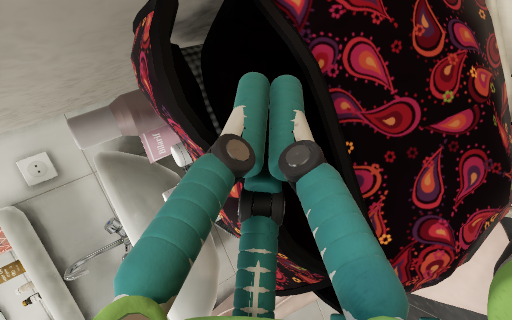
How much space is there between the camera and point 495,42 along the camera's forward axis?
0.633ft

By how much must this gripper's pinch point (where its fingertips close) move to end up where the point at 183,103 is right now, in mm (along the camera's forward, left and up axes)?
(3, 37, 2)

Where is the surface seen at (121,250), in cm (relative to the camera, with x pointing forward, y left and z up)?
(105.4, 47.0, -31.6)

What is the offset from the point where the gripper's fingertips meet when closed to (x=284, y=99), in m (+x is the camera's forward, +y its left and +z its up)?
(-0.013, -0.006, 0.001)

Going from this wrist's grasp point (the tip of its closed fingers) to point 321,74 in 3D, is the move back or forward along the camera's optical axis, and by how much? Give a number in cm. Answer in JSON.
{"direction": "forward", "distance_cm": 1.8}

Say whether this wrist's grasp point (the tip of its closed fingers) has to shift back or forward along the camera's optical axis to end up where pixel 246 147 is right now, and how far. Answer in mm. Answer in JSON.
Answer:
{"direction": "back", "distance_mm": 35}

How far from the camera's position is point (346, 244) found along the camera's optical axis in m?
0.068

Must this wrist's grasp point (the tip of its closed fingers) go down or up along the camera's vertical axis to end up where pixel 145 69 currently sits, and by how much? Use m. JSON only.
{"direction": "up", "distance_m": 0.022}

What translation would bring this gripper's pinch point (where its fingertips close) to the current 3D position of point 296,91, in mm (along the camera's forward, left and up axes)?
(-8, -11, 5)

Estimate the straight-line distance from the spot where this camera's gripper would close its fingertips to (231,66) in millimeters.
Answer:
167

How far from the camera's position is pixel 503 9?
0.198m

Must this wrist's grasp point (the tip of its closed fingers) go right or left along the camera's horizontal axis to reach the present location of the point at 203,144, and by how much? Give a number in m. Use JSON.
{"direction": "left", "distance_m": 0.029}

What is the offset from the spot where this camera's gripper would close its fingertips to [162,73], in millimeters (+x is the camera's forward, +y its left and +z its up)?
(-1, 45, 14)

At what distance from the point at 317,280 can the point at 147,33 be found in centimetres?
18.5

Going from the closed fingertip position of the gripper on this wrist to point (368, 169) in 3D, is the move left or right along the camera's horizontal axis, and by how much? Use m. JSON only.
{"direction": "right", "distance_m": 0.056}

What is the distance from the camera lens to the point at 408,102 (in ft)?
0.541

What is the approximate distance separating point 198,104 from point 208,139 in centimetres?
14.7

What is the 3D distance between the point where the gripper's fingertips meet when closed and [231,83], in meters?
0.167

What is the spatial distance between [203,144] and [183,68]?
0.520ft

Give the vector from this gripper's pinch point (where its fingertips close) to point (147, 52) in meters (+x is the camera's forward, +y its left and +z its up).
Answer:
(0.014, 0.057, 0.028)
